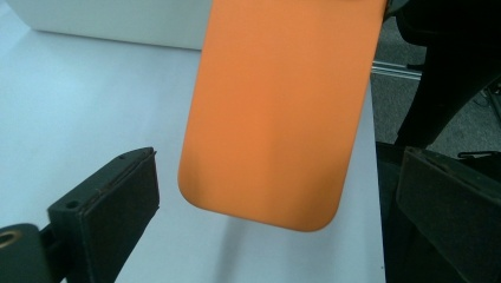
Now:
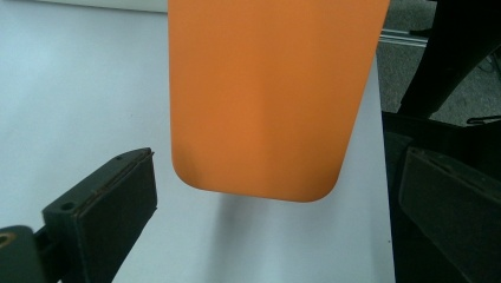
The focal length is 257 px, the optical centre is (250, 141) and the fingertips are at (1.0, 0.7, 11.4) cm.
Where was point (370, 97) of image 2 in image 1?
[365, 130]
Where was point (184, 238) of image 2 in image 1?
[190, 258]
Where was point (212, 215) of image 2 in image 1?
[218, 237]
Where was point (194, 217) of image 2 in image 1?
[200, 238]
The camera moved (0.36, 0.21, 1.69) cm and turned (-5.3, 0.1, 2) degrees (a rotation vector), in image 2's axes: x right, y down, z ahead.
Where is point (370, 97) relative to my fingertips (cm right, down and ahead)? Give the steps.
In image 1: (365, 130)
Lens distortion: small
Without the rotation = (365, 130) rotated by (5.3, -0.1, -2) degrees = (365, 102)
Disparity in x = 365 - 370 = -5 px, too small to triangulate
Estimated depth ~ 21.4 cm
Right of the camera = (x - centre x) * depth / focal length = (370 - 250) * 21.4 / 257 = 10.0 cm
Down from the camera = (y - centre y) * depth / focal length = (97 - 141) * 21.4 / 257 = -3.7 cm
Offset = (right, down, depth) - fingertips = (10.0, -3.7, 21.4) - (1.0, 0.7, 11.4) = (9.0, -4.4, 10.0) cm
Between the fingers? no
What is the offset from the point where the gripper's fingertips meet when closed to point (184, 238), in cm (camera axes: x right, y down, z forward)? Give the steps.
In image 1: (190, 258)
Lens distortion: small
Without the rotation = (190, 258) rotated by (5.3, -0.1, -2) degrees = (195, 232)
Disparity in x = 195 - 184 = 11 px
Pixels from centre = 195 - 250 = -55 px
Depth = (focal length * move right - pixels from centre * move ahead) / disparity = (257 * 0.36 - (-55) * 1.69) / 11 = (92.52 - (-92.95)) / 11 = 185.47 / 11 = 16.9 cm
Right of the camera = (x - centre x) * depth / focal length = (184 - 250) * 16.9 / 257 = -4.3 cm
Down from the camera = (y - centre y) * depth / focal length = (238 - 141) * 16.9 / 257 = 6.4 cm
Offset = (right, down, depth) - fingertips = (-4.3, 6.4, 16.9) - (1.0, 0.7, 11.4) = (-5.3, 5.7, 5.5) cm
Between the fingers? no
